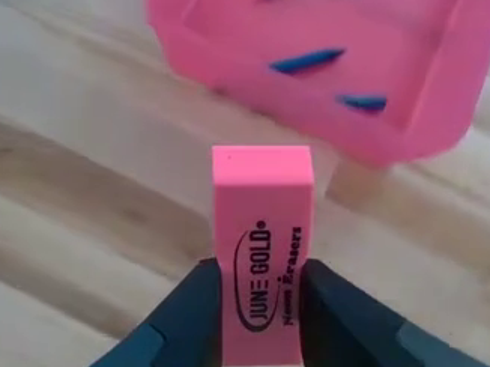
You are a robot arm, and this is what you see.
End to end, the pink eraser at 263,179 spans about 49 mm.
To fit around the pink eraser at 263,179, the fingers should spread 19 mm.
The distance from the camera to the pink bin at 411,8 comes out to 344 mm.
